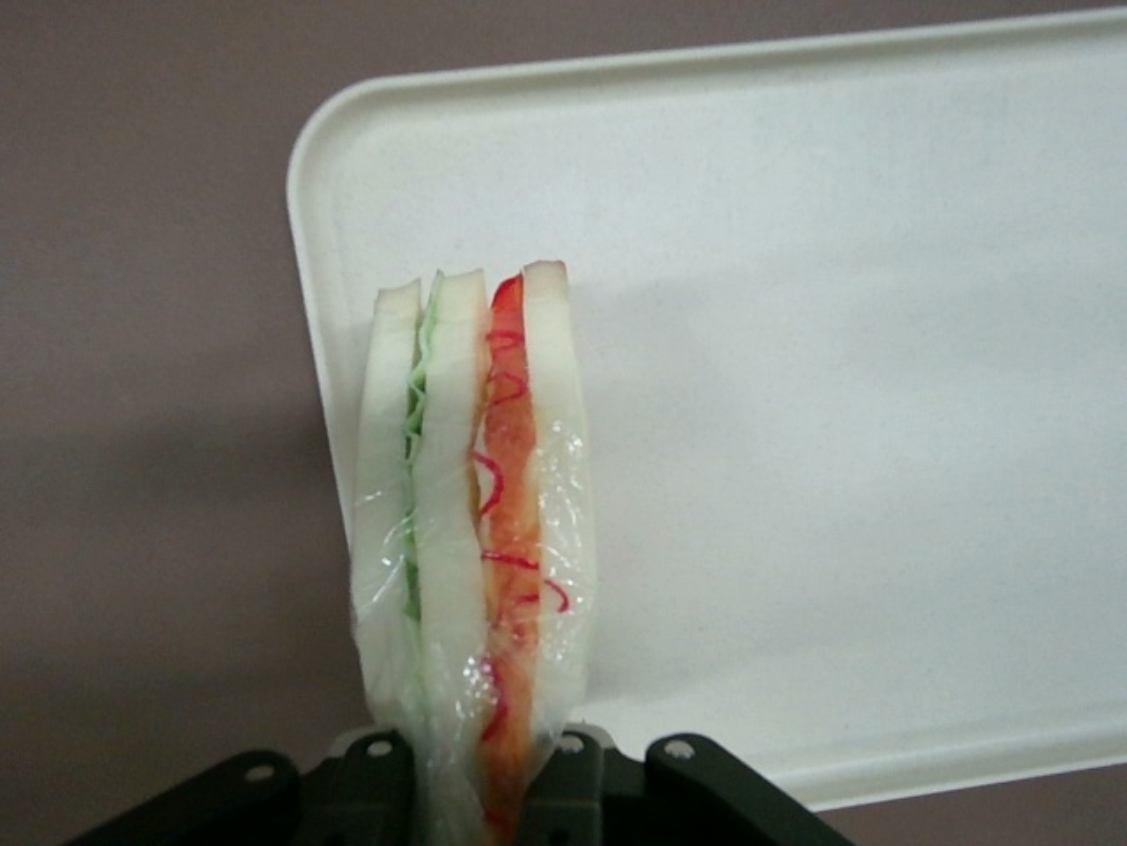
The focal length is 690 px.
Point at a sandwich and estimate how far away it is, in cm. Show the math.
Position in the image: (471, 531)
Edge pixels: (353, 561), (594, 550)
Span in pixels = sqrt((594 - 353)^2 + (561 - 550)^2) = 241 px
Real span: about 4.4 cm
Depth = focal length * real span / span in pixels = 690 * 4.4 / 241 = 12.6 cm
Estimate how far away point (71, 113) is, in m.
0.212
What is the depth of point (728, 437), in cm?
24.1
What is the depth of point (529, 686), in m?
0.111
